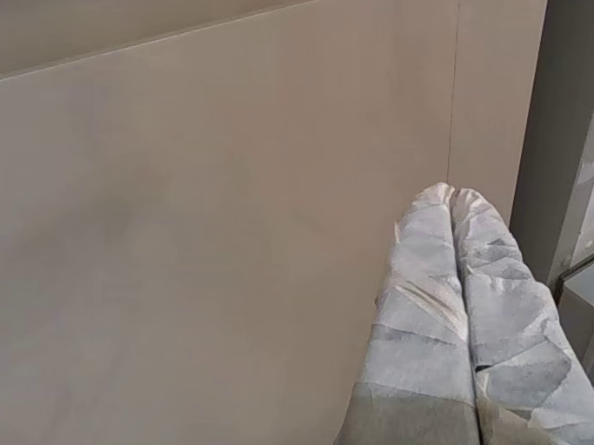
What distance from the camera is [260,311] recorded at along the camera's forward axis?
0.350 metres

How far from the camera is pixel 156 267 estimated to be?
0.299 m

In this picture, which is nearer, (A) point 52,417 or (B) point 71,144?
(B) point 71,144

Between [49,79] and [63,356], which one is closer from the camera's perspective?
[49,79]

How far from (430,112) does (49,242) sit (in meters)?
0.202

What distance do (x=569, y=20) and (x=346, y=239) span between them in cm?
20.5

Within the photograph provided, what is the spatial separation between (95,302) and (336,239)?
13.2 centimetres

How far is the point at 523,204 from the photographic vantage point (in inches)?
18.27

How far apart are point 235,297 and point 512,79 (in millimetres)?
212

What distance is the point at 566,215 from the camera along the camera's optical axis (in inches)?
17.18

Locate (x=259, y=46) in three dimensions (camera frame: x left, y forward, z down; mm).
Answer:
(15, 257, -76)

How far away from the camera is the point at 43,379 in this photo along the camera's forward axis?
30.6 centimetres

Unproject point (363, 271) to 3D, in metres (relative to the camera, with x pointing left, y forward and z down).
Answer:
(-0.044, 0.375, 0.032)

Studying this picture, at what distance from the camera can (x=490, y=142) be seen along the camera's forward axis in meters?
0.361

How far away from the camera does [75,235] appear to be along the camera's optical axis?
272 mm

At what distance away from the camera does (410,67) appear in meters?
0.298

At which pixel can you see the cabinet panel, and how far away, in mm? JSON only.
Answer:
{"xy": [147, 222], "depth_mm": 284}
